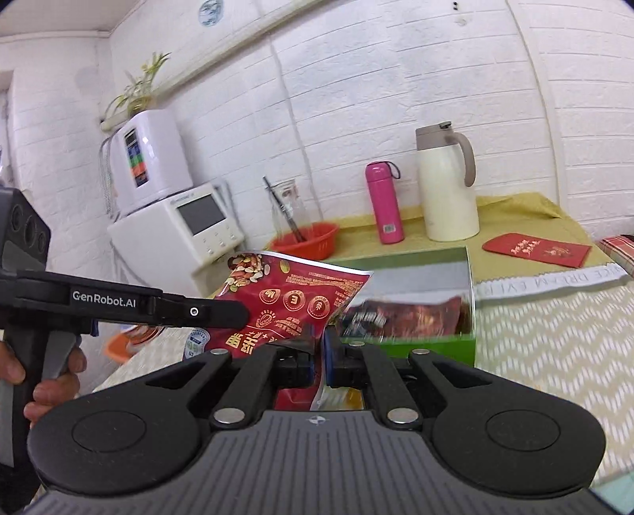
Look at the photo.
Prompt: Tell which is farther away: point (554,360) or point (101,350). Answer in a sentence.
Response: When point (554,360) and point (101,350) are compared by camera distance, the farther is point (101,350).

Prompt: What's the 3D distance point (304,86) to point (389,67)? Answer in a sentence.
Response: The real-world distance between point (304,86) and point (389,67) is approximately 237 millimeters.

Prompt: What's the depth to point (148,384)? Answer in a sentence.
Response: Measured from the camera, point (148,384) is 61 millimeters away.

